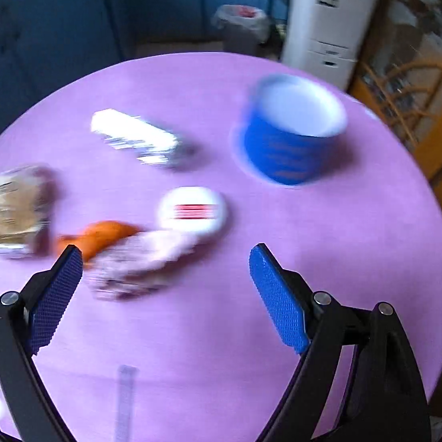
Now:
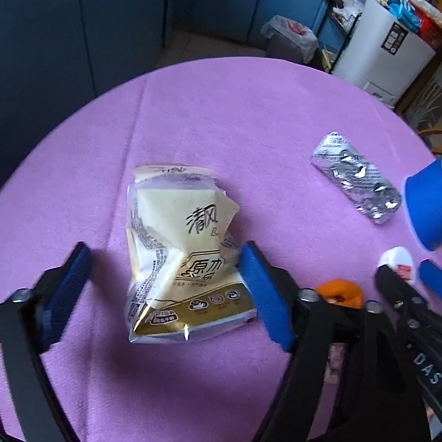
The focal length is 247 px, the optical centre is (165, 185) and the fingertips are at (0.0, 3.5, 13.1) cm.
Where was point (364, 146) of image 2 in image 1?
[183, 106]
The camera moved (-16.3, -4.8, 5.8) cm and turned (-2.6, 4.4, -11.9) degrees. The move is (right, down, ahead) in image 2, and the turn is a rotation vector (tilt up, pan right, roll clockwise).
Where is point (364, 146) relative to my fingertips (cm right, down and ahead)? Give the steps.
In image 1: (183, 106)
Lens distortion: too large to triangulate
Estimated depth ≈ 16.9 cm
Right of the camera ≈ 18.1 cm
Down from the camera ≈ -3.6 cm
From the fingertips = (right, down, depth) - fingertips = (18.1, -3.6, 16.9) - (0.0, 3.5, 13.1) = (18.1, -7.1, 3.8) cm
If I closed now, would that point be between the fingertips? no
